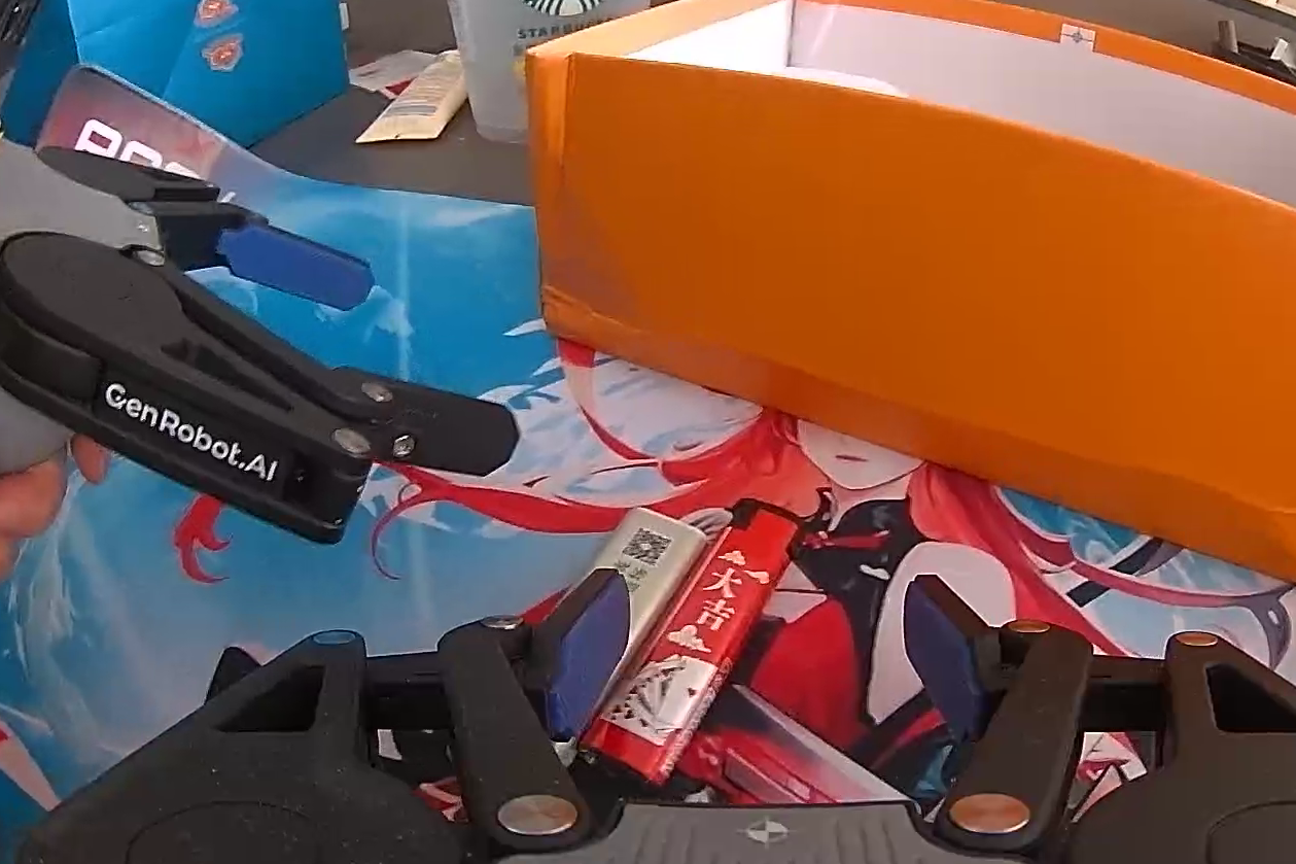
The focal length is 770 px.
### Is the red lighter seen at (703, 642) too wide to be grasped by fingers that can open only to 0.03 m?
Nope

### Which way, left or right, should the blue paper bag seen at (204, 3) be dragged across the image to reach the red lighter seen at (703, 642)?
Right

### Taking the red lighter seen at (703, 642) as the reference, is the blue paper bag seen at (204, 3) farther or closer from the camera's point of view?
Farther

